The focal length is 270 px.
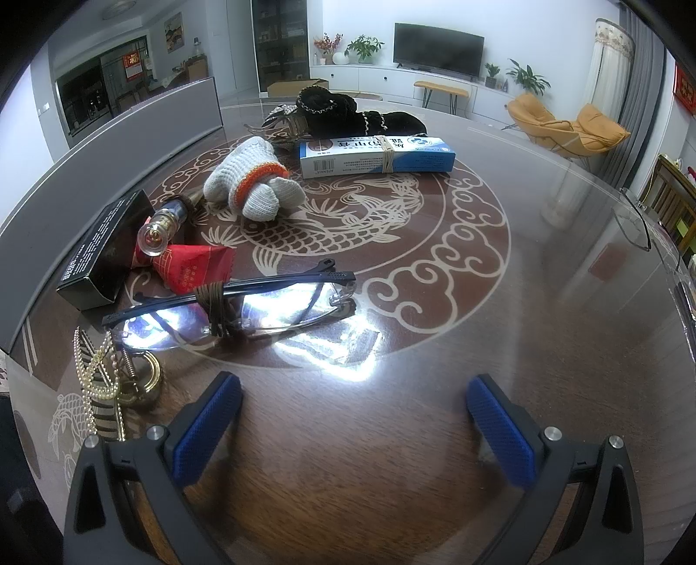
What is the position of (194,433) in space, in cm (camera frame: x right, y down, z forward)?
(-5.2, 4.5, 6.9)

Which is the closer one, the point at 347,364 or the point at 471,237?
the point at 347,364

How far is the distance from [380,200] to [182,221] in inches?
5.98

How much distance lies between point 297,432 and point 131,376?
0.296ft

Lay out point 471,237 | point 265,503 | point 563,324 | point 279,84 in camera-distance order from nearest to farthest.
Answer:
point 265,503 → point 563,324 → point 471,237 → point 279,84

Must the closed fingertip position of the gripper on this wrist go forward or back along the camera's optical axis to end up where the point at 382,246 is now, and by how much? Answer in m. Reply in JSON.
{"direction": "forward", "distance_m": 0.044}

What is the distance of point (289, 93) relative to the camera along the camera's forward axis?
2.335m

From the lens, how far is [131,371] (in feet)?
0.320

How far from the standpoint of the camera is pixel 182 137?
0.996 feet

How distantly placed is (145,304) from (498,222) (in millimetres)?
250

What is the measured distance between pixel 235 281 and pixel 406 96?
3.009 metres

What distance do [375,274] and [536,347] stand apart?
0.107 meters

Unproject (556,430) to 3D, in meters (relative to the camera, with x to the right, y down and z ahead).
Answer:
(0.067, 0.044, 0.061)

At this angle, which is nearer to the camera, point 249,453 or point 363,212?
point 249,453

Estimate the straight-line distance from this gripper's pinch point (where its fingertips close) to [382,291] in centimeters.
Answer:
4.8

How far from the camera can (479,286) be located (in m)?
0.153

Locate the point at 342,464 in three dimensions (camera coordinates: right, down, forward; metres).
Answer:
(-0.004, 0.070, 0.098)

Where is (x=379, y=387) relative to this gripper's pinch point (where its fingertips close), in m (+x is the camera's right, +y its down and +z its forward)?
(0.011, 0.005, -0.010)

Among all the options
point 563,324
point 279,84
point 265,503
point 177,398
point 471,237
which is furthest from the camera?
point 279,84

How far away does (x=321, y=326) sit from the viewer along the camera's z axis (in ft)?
0.453

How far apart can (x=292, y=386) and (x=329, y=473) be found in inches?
1.74

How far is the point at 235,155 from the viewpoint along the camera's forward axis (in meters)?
0.190

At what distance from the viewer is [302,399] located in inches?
4.54

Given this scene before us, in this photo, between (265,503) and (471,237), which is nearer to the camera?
(265,503)

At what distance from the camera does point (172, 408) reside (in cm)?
10.7

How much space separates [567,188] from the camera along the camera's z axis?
0.254 metres

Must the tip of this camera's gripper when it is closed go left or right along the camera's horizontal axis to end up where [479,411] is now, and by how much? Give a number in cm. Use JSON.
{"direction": "right", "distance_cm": 5.3}
